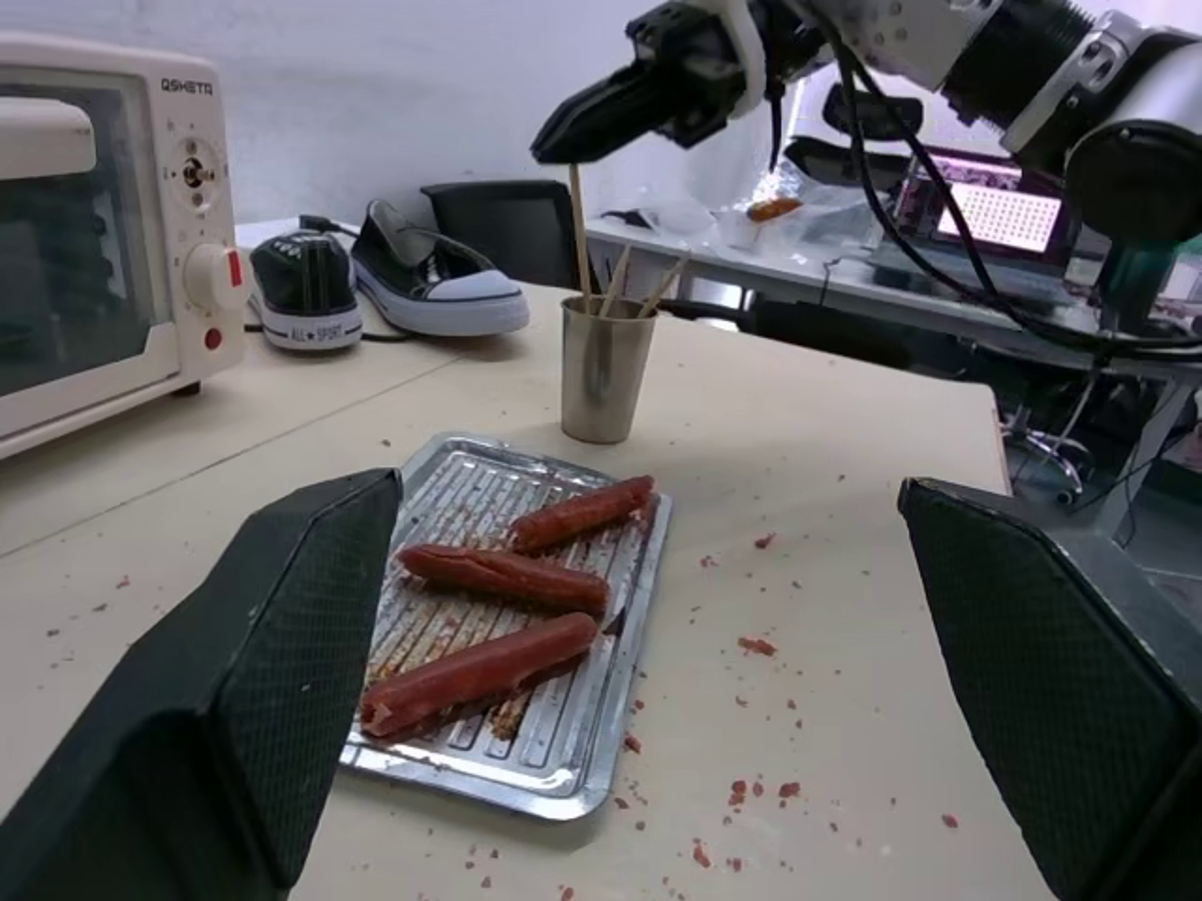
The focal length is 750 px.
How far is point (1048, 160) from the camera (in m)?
0.347
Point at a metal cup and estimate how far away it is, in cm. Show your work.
Position in the image: (607, 348)
Endpoints: (562, 369), (643, 369)
Size in pixels = 643 - 562 = 81 px
Physical size ≈ 5.2 cm
Distance = focal length · physical size / size in pixels = 750 · 5.2 / 81 = 48.1 cm
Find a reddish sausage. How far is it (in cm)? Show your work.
Position in the image: (477, 571)
Endpoints: (403, 551), (608, 598)
Size in pixels = √((608 - 403)² + (598 - 551)²) = 210 px
Physical size ≈ 9.0 cm
Distance = focal length · physical size / size in pixels = 750 · 9.0 / 210 = 32.1 cm
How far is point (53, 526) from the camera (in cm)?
33.3
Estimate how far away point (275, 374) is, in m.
0.532
